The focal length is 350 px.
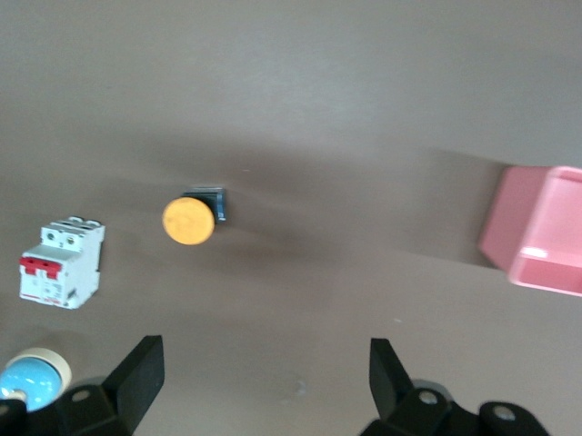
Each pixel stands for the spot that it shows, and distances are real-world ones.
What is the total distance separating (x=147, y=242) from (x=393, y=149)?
0.268m

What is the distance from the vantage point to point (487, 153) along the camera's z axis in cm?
35.4

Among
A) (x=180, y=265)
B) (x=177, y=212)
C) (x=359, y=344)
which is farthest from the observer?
(x=359, y=344)

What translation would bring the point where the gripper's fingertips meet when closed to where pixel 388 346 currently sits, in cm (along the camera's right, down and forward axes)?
(4.8, -1.0, -2.6)

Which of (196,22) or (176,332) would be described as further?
(176,332)

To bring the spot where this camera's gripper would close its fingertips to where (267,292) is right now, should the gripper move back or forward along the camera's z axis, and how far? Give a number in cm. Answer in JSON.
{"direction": "forward", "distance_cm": 21.9}

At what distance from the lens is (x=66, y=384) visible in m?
0.398

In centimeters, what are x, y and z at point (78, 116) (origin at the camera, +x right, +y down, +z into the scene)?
(-20.3, -9.8, 33.1)

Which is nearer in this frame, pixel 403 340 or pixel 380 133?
pixel 380 133

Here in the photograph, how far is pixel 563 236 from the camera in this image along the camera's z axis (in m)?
0.379

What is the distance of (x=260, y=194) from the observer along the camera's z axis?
35.6cm

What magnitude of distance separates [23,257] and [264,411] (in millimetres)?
305

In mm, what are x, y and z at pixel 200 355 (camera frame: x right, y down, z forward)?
(-106, 156, 400)

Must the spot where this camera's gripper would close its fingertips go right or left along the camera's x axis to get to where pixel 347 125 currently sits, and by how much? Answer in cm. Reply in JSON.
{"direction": "right", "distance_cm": 6.4}

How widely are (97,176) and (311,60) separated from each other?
0.236 metres

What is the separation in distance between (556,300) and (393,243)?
208mm

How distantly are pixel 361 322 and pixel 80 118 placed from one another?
0.357 meters

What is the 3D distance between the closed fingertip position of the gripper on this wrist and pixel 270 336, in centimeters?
24.5

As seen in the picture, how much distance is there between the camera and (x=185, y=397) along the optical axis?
41.3 centimetres

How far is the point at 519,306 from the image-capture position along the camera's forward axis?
0.401m

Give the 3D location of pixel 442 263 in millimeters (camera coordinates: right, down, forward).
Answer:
(163, 49, 383)

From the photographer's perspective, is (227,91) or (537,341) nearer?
(227,91)

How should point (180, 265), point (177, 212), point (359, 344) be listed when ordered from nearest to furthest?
1. point (177, 212)
2. point (180, 265)
3. point (359, 344)

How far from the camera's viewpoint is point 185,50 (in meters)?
0.320

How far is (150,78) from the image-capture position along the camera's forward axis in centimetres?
32.5

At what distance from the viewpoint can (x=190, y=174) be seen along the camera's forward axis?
34.8 centimetres

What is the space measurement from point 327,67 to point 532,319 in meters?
0.365
